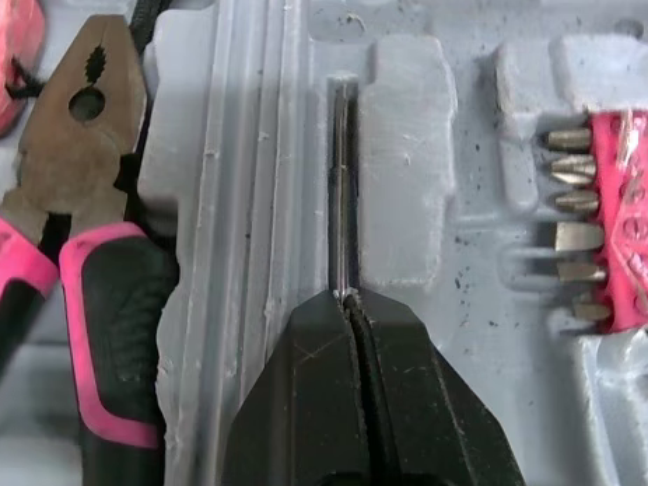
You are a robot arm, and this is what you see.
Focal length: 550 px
Q: Give me the range from the camera to point [31, 4]. Report lengths in inches.
A: roughly 5.4 inches
Q: Give me the range from the camera to point [81, 427]. Report lengths in inches.
A: roughly 3.7 inches
Q: Give me the range from the camera to point [633, 67]. Report lengths in inches.
A: roughly 4.9 inches
Q: Give me the range from the camera to point [329, 76]. Report lengths in inches.
A: roughly 5.2 inches
Q: Give me the range from the camera to point [137, 86]. Report lengths in inches.
A: roughly 4.9 inches
Q: Give me the range from the camera to point [261, 443]. Report lengths in inches.
A: roughly 2.4 inches
Q: From where this photo was taken, how far away is point [608, 212]? Report lengths in inches.
A: roughly 4.5 inches
